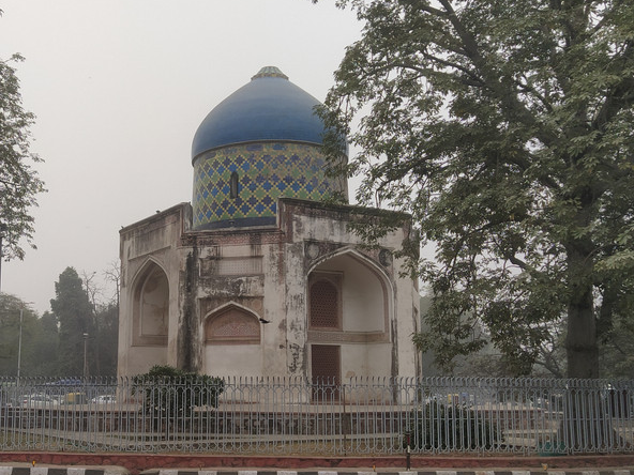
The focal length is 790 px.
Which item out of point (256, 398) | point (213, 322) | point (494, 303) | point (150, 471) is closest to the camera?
point (150, 471)

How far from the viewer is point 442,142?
532 inches

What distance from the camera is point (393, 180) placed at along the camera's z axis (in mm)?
14062

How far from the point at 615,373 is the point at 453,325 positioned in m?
21.1

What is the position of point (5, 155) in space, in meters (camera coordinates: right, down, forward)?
(-7.36, -1.96, 18.22)

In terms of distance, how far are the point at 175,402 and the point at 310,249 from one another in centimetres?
874

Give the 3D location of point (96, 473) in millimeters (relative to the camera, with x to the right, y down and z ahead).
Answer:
(-3065, 3298, 10607)

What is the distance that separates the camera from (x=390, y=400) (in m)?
13.9

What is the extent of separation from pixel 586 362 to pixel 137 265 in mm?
12819

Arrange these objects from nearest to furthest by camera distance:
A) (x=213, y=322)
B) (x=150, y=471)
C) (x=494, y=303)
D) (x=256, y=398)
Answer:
(x=150, y=471), (x=494, y=303), (x=256, y=398), (x=213, y=322)

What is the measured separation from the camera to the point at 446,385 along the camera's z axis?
1161cm

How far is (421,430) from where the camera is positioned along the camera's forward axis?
1150 cm

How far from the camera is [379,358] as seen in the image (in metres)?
21.2

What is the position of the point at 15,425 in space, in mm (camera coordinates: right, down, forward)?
(-4536, 2828, 11365)

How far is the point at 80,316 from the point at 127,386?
48.6 m

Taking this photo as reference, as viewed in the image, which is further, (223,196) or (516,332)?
(223,196)

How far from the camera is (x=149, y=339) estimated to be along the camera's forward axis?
75.1 ft

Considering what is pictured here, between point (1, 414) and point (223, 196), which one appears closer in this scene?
point (1, 414)

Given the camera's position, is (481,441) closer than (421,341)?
Yes

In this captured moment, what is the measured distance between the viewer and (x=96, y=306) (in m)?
59.2

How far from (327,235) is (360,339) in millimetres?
3253

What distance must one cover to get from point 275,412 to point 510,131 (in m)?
6.03

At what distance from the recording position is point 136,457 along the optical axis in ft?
35.9
